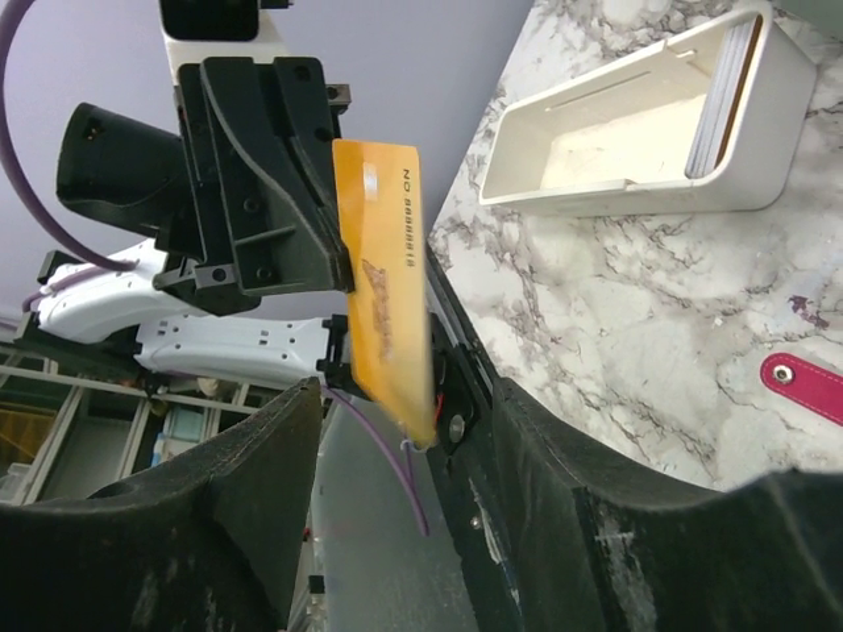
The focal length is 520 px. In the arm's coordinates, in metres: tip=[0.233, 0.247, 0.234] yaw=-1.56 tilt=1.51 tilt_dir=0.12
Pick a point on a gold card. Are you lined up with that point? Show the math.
Gold card: pixel (378, 183)
Where the gripper would land, going straight down: (405, 387)
Offset right in the image ≈ 0.033 m, after correcting for the viewing angle (in raw pixels, the point is left of the landing spot)
Offset up in the image ≈ 0.041 m
Image right, in the arm's axes = (cos(yaw), sin(yaw)) = (cos(-1.56), sin(-1.56)) = (0.011, -1.000)
Image up, in the arm's axes = (-sin(yaw), cos(yaw)) = (1.000, 0.011)
Move = offset right × image right + offset up × image up = 0.033 × (0.011, -1.000) + 0.041 × (1.000, 0.011) = (0.041, -0.033) m
Target = tip + move = (0.233, 0.247) + (0.041, -0.033) = (0.274, 0.214) m
Distance to move = √(0.041² + (-0.033)²) = 0.053 m
Lined up (within 0.02 m)? 0.053 ≥ 0.02, so no
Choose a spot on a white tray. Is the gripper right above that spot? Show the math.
White tray: pixel (596, 145)
Where the gripper would land, going straight down: (405, 387)
Offset right in the image ≈ -0.064 m, after correcting for the viewing angle (in raw pixels, the point is right of the landing spot)
Offset up in the image ≈ 0.305 m
Image right, in the arm's axes = (cos(yaw), sin(yaw)) = (cos(-1.56), sin(-1.56)) = (0.011, -1.000)
Image up, in the arm's axes = (-sin(yaw), cos(yaw)) = (1.000, 0.011)
Move = offset right × image right + offset up × image up = -0.064 × (0.011, -1.000) + 0.305 × (1.000, 0.011) = (0.304, 0.067) m
Target = tip + move = (0.233, 0.247) + (0.304, 0.067) = (0.537, 0.314) m
Distance to move = √(0.304² + 0.067²) = 0.311 m
Lined up (within 0.02 m)? 0.311 ≥ 0.02, so no
